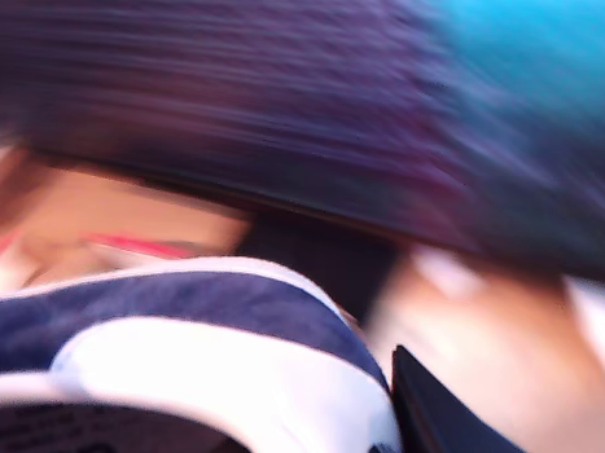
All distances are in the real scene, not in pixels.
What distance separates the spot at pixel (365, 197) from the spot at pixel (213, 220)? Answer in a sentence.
I'd say 298 millimetres.
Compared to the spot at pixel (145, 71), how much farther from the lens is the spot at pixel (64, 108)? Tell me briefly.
Roughly 103 millimetres farther from the camera.
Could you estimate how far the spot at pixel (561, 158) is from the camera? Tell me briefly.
Estimated at 258 millimetres.
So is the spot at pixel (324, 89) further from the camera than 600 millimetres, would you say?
No.
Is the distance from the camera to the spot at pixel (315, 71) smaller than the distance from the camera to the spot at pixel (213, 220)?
Yes.
